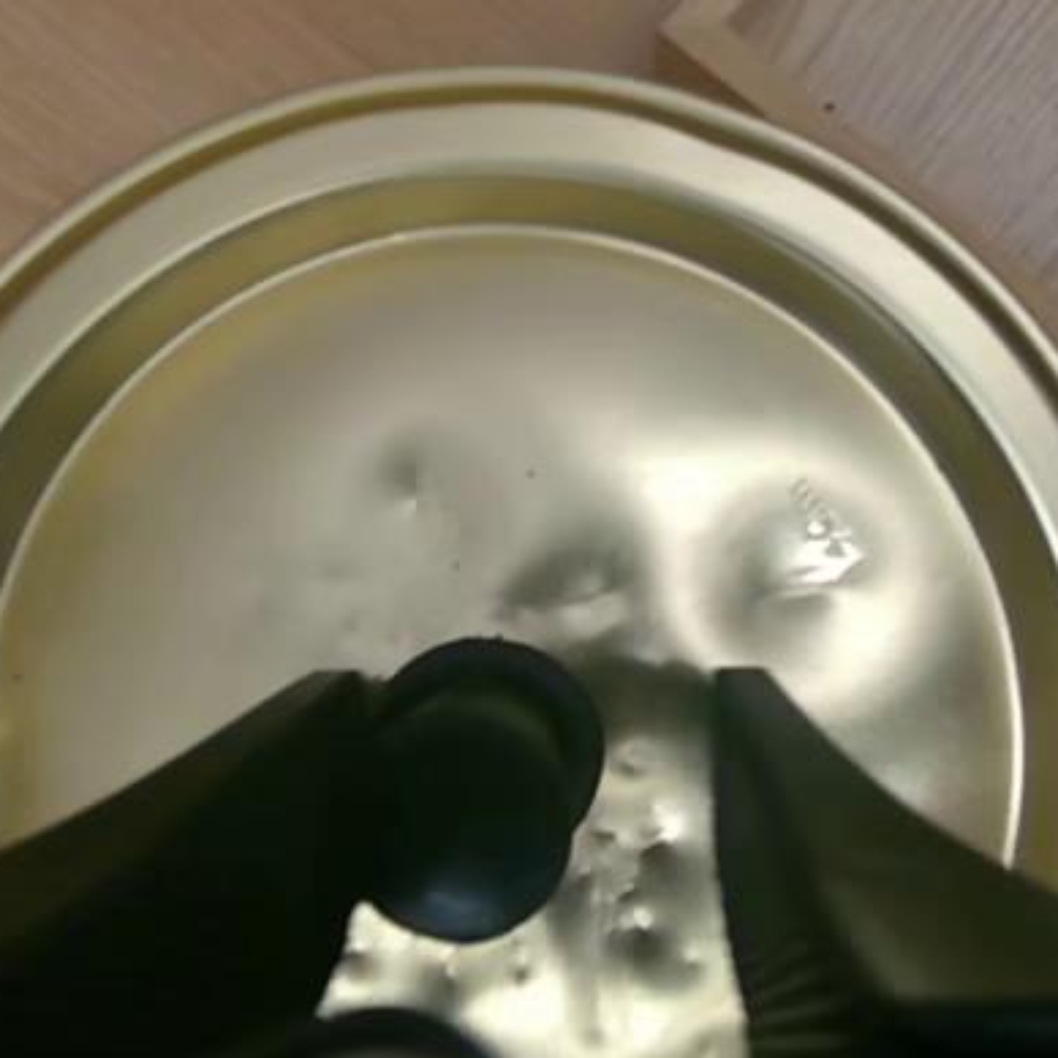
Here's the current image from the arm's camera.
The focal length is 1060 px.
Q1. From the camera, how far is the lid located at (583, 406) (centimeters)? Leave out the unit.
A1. 13.4

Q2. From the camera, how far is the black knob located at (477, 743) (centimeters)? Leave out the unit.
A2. 11.4

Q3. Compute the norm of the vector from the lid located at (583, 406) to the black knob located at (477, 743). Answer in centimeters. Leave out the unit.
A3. 4.3

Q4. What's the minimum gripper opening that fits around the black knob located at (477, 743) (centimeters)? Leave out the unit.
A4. 2.4

